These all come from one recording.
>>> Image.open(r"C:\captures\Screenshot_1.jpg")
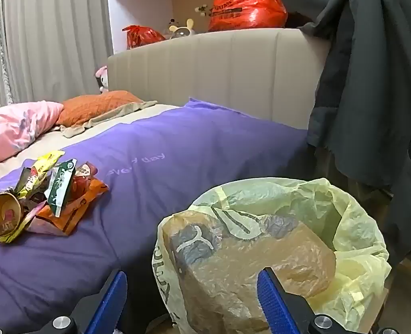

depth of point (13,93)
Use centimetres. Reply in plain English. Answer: I'd estimate 162.2 cm.
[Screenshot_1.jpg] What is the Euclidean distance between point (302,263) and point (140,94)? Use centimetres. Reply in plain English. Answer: About 135.6 cm, straight-line.
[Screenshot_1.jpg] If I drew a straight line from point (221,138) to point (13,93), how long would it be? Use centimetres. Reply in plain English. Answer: About 206.5 cm.
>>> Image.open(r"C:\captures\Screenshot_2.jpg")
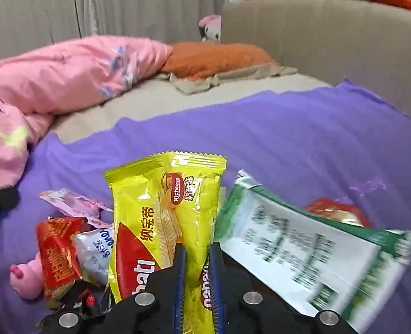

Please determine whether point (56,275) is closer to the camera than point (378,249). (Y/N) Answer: N.
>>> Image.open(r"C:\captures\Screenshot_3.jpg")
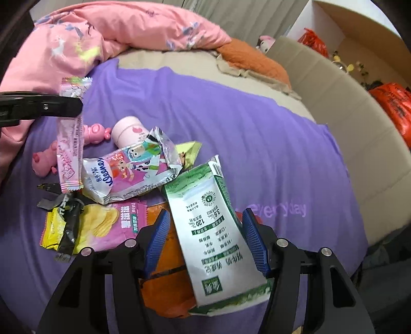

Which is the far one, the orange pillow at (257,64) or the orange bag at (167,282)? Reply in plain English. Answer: The orange pillow is farther.
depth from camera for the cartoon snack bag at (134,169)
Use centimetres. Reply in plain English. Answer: Maybe 14.9 cm.
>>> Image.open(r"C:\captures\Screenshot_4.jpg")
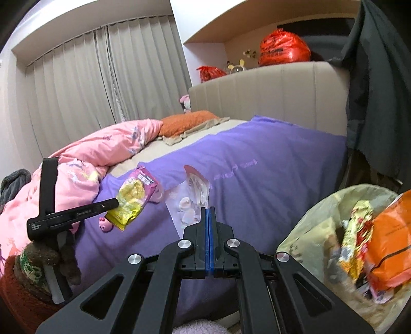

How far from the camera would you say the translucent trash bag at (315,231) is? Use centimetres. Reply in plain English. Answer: Depth: 15.0 cm.
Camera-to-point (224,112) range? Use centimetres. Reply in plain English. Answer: It's roughly 116.2 cm from the lens.
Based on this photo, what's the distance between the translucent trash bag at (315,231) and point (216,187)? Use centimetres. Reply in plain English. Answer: Straight line: 26.0 cm.
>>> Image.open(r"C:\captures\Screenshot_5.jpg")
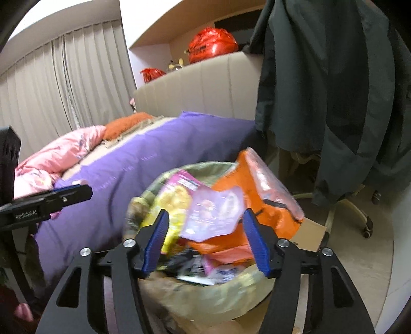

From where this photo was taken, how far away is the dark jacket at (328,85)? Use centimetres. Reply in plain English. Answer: About 24.8 cm.
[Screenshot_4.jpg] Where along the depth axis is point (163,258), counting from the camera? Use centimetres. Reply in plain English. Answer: It's about 6.7 cm away.
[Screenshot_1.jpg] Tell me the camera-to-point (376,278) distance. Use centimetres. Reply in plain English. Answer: Somewhere near 14.9 cm.
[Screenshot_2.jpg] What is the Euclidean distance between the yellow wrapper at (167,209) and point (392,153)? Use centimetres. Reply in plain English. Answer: They're about 42.0 cm apart.
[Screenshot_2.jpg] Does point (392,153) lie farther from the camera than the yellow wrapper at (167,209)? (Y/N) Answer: Y.
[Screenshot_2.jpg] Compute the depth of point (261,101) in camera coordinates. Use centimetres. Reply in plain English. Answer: It's 57.2 cm away.
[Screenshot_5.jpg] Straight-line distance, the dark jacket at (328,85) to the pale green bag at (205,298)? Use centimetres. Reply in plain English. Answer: Approximately 45.3 cm.
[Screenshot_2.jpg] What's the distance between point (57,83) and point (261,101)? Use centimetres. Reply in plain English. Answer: I'd say 49.9 cm.
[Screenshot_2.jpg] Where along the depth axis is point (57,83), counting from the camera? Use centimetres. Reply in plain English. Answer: I'd estimate 50.1 cm.
